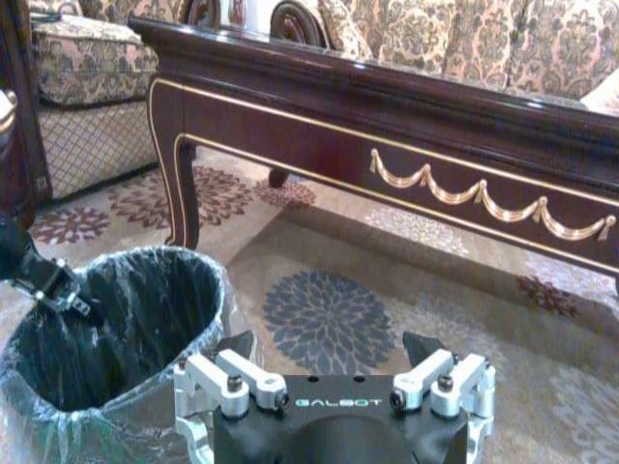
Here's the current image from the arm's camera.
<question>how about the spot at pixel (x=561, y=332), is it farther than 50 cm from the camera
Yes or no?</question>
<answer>yes</answer>
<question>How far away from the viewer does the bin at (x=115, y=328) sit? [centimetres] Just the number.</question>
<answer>42.6</answer>
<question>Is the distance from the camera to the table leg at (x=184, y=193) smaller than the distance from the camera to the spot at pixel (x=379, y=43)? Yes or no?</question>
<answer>yes</answer>
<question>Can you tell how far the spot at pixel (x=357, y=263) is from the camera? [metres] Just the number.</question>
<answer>1.115</answer>
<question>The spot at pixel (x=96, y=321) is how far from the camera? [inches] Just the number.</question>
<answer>16.1</answer>
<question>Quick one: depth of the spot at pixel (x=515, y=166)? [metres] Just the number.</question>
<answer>0.591</answer>
